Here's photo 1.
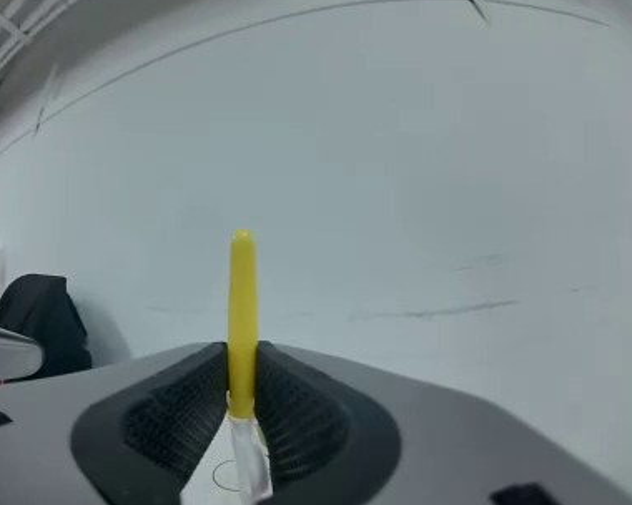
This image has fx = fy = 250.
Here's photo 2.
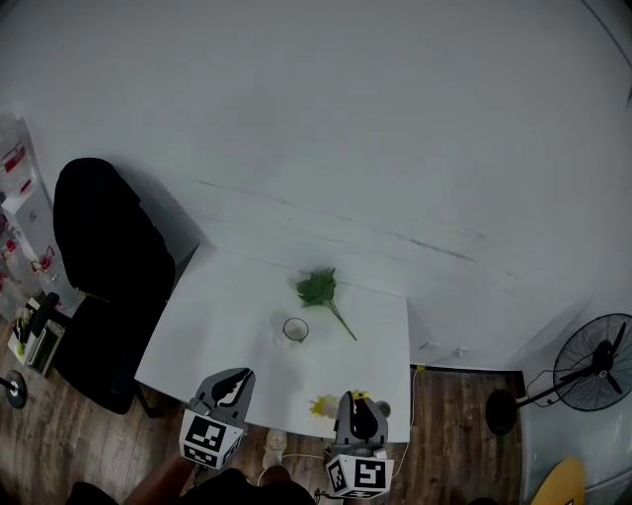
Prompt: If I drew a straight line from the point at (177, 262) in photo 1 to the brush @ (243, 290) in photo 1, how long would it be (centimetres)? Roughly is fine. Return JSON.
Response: {"estimate_cm": 71}

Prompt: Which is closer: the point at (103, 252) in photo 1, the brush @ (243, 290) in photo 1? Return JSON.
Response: {"estimate": "brush @ (243, 290) in photo 1"}

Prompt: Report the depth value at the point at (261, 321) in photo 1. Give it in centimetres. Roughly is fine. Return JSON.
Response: {"estimate_cm": 66}

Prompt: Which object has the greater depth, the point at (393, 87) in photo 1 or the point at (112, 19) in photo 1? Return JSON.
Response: {"estimate": "point at (112, 19) in photo 1"}

